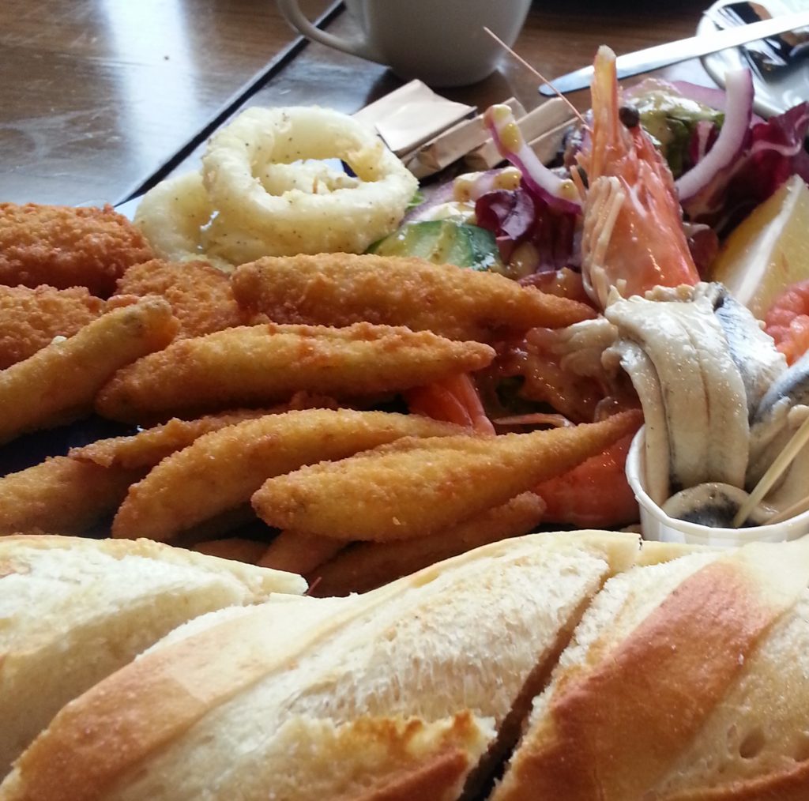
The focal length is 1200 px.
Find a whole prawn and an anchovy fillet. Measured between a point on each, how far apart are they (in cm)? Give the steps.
Whole prawn: at (627, 201), depth ~ 32.4 cm
Anchovy fillet: at (692, 385), depth ~ 26.0 cm
Offset across the image ~ 5.1 cm
Depth offset = 32.4 - 26.0 = 6.4 cm
Total distance = sqrt(offset across the image**2 + depth offset**2) = sqrt(5.1**2 + 6.4**2) = 8.2 cm
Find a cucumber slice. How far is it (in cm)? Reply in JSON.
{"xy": [442, 243], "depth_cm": 34.2}
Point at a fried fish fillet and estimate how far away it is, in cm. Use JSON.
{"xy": [283, 368], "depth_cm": 28.1}
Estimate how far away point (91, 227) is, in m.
0.33
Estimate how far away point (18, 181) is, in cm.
40.4
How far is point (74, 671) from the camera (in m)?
0.22
